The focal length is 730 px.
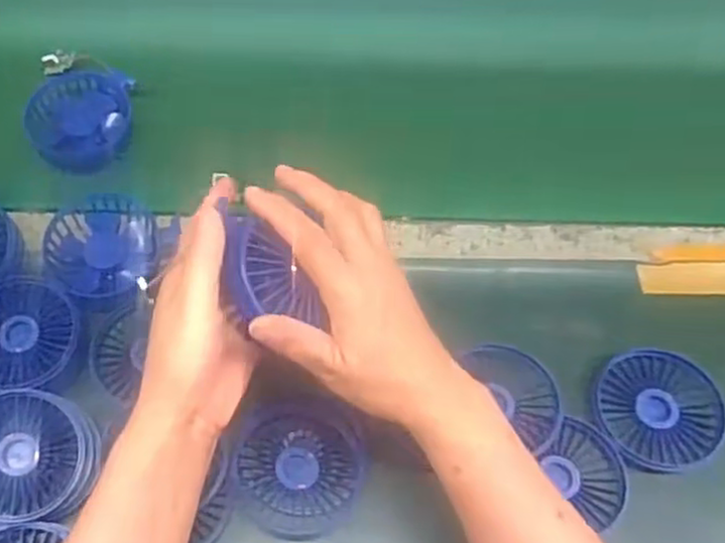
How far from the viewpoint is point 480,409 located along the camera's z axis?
425 mm

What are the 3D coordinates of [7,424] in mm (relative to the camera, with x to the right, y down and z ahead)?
(-245, 106, 465)

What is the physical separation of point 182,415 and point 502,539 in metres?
0.190

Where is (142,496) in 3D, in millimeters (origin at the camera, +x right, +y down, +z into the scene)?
(-117, 121, 369)

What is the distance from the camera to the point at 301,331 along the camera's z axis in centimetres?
39.4

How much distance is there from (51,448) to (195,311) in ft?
0.607

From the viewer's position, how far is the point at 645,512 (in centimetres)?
56.5

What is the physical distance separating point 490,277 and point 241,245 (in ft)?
0.837

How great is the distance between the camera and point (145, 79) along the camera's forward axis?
74.3 centimetres

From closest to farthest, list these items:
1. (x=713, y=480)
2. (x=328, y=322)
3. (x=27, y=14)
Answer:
1. (x=328, y=322)
2. (x=713, y=480)
3. (x=27, y=14)

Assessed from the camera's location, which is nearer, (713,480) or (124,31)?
(713,480)

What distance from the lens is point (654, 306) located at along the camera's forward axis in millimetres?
602

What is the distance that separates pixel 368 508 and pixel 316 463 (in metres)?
0.046

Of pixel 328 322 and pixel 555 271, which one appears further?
pixel 555 271

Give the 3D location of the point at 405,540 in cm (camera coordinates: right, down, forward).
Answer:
(2.7, 18.2, 49.1)

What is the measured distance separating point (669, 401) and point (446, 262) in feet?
0.601

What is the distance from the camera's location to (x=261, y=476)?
0.489 m

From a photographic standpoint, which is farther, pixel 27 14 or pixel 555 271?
pixel 27 14

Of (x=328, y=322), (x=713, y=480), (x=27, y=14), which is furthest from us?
(x=27, y=14)

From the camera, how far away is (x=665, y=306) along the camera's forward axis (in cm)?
60.2

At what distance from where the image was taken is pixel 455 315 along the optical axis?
584mm

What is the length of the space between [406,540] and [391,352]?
0.518ft

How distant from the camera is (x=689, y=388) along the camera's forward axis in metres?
0.557
